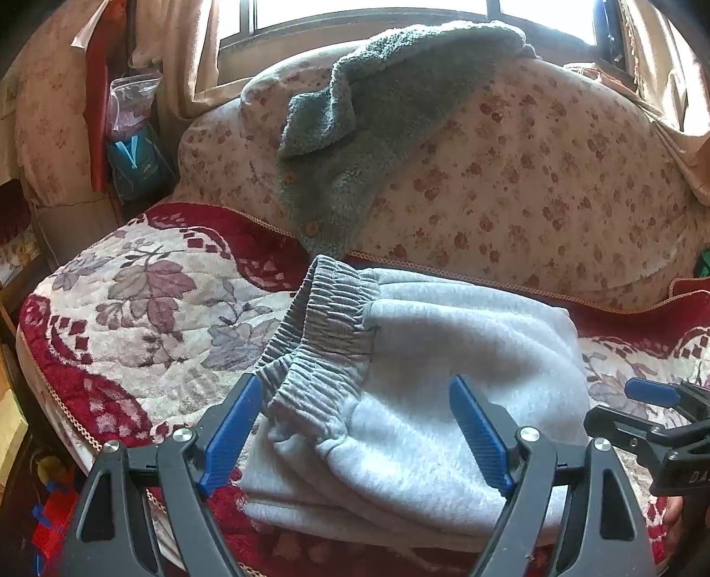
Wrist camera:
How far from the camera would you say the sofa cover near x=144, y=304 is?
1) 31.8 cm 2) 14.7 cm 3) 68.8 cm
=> 1
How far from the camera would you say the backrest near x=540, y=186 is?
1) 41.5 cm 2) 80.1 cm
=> 1
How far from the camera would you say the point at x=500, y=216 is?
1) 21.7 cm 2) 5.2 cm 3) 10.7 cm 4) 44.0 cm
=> 4
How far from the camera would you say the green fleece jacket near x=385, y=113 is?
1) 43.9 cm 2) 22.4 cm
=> 1
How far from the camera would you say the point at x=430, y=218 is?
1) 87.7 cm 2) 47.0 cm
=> 2
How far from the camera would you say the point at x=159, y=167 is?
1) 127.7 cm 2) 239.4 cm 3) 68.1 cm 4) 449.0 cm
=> 3
